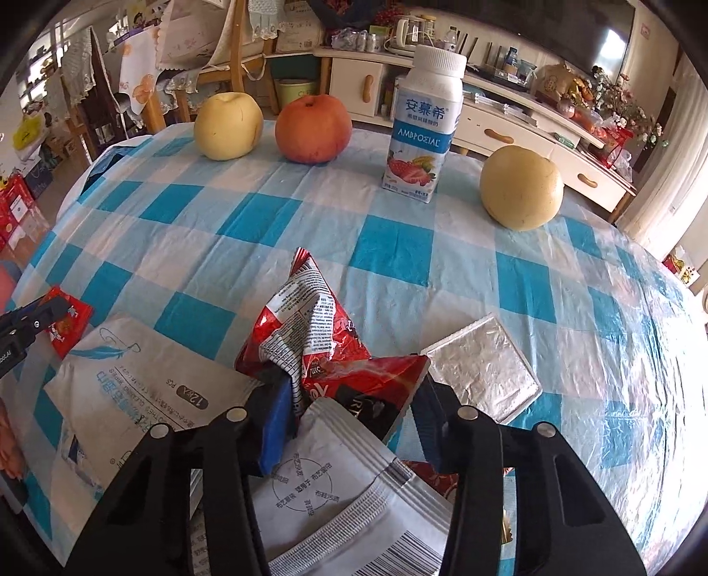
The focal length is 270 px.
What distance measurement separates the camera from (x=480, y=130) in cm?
99.0

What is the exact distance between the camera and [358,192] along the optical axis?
232mm

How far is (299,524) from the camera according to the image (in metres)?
0.066

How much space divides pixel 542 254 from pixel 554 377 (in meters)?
0.119

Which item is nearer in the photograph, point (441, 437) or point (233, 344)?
point (441, 437)

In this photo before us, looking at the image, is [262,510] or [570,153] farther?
[570,153]

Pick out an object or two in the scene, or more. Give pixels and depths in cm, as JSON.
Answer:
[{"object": "red apple", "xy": [313, 129], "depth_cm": 21.4}, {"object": "silver foil square", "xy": [485, 375], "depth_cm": 13.7}, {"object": "crumpled red wrapper", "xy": [310, 328], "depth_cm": 11.5}, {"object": "white wipes pouch", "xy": [146, 372], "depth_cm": 11.2}, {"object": "grey-white pouch", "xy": [336, 483], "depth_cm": 7.5}, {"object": "white yogurt bottle", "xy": [425, 120], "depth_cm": 17.0}]

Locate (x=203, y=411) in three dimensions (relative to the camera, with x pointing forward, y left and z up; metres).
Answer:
(0.106, 0.072, -0.056)

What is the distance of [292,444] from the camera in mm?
85

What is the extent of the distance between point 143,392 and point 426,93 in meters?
0.260

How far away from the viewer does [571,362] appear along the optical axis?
0.500 feet

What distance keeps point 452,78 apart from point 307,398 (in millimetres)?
222

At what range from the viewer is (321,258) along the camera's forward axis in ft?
0.613

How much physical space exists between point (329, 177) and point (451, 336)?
0.181 metres

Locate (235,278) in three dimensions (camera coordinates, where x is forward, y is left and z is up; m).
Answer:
(0.173, 0.082, 0.010)

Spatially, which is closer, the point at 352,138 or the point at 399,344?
the point at 399,344

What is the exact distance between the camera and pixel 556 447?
0.053 metres

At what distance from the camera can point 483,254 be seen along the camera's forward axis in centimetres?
20.2
